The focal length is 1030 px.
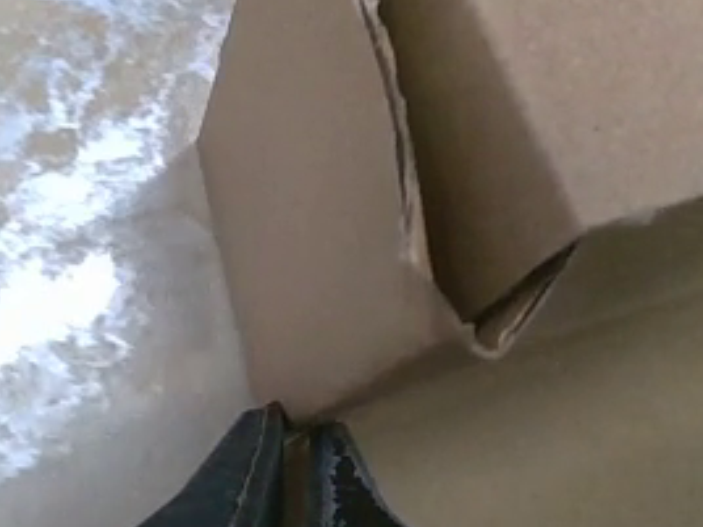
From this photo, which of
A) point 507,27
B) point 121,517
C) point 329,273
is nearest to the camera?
point 507,27

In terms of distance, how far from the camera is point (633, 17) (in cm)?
7.9

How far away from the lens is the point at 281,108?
11.6cm

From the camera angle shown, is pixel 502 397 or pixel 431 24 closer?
pixel 431 24

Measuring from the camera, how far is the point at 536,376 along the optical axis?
0.167 m

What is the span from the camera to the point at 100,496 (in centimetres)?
15.2

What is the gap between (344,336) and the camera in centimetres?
11.4

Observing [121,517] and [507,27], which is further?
[121,517]

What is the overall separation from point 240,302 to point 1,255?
37 mm

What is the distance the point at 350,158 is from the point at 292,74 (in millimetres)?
16

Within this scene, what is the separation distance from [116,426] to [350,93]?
0.081 meters

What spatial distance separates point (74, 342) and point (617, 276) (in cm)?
9.0

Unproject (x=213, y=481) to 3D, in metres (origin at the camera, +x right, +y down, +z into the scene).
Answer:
(-0.016, 0.025, 0.116)

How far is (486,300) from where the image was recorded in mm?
83

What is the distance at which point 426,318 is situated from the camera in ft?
0.296

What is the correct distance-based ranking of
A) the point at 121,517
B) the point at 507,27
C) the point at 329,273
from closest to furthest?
the point at 507,27 → the point at 329,273 → the point at 121,517

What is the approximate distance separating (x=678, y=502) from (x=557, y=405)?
27 millimetres

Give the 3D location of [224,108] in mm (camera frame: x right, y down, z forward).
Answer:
(-18, -21, 141)

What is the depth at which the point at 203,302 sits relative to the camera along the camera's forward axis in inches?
6.43

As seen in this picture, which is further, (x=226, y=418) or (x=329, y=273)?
(x=226, y=418)

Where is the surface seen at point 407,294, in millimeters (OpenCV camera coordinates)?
(5, 3, 93)

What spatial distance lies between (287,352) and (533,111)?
7.1cm

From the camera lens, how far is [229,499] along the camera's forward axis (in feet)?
0.358
